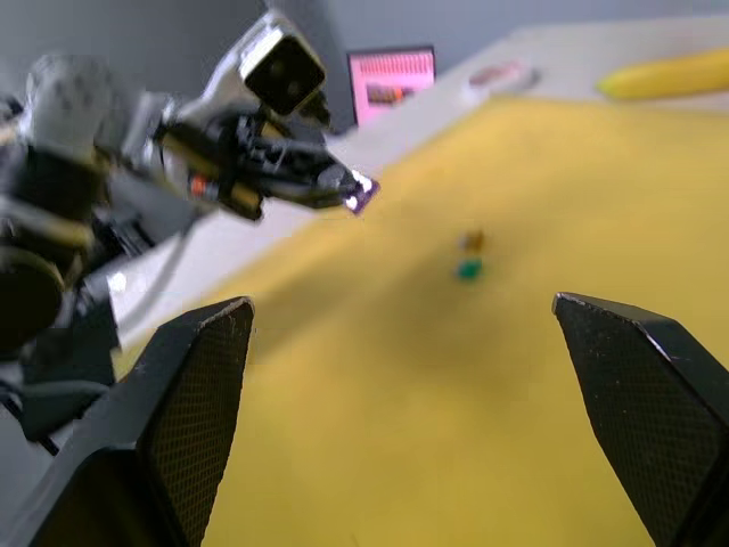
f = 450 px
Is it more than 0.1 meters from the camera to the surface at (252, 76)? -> Yes.
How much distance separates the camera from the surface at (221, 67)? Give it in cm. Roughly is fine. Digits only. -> 27
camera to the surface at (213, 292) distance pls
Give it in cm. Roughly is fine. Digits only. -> 48
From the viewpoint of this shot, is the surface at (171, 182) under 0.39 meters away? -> Yes.
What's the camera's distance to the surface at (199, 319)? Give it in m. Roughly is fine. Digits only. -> 0.08
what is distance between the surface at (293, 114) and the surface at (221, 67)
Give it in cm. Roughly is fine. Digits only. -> 5
